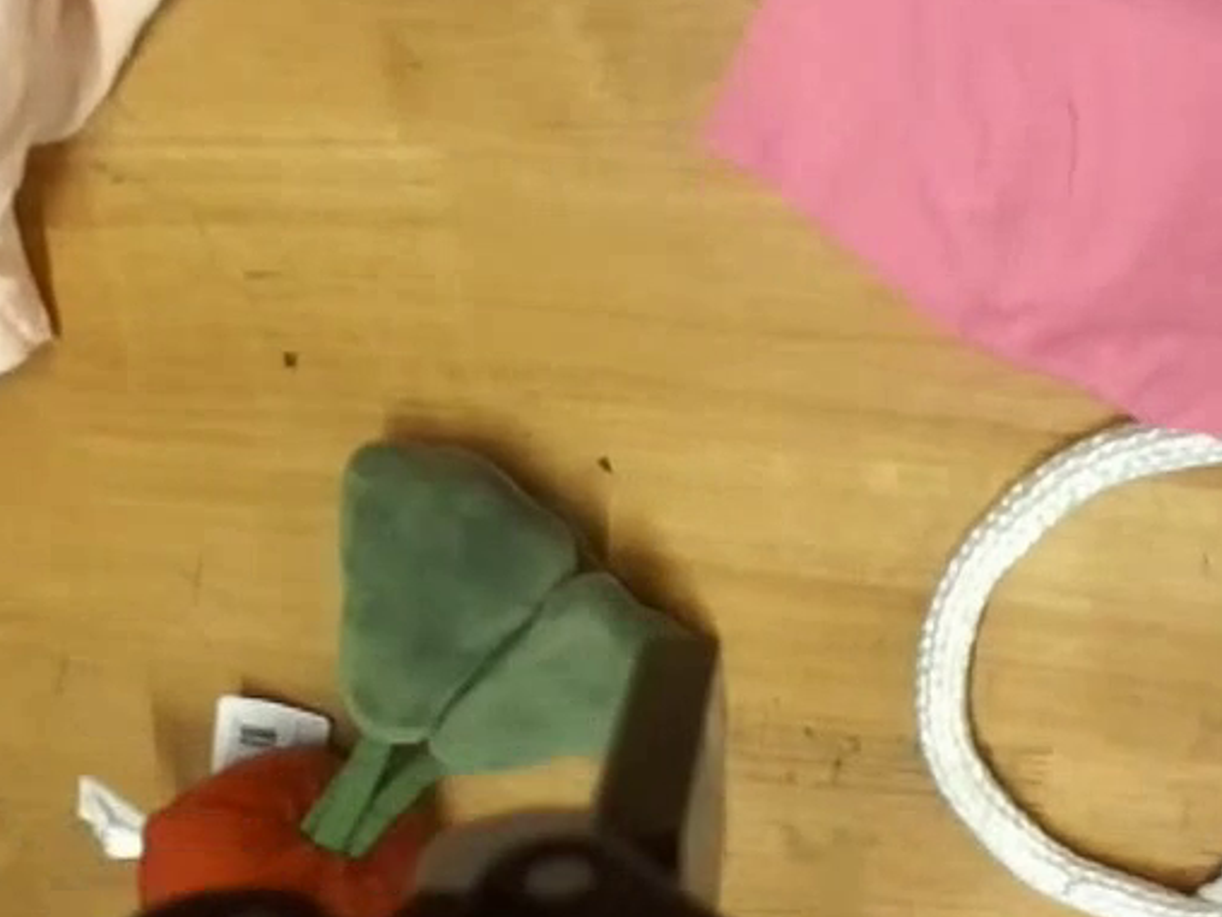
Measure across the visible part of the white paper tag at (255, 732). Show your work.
Actual size ≈ 3.7 cm
Opposite edges: (212, 732), (330, 732)
Apparent size = 330 - 212 = 118 px
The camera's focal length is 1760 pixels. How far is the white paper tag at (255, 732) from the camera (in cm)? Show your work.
Depth = focal length × actual size / apparent size = 1760 × 3.7 / 118 = 55.2 cm
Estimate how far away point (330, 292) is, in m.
0.47
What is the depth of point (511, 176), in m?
0.44
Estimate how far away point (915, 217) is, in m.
0.40
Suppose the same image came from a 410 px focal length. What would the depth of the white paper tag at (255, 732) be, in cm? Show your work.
Depth = focal length × actual size / apparent size = 410 × 3.7 / 118 = 12.9 cm
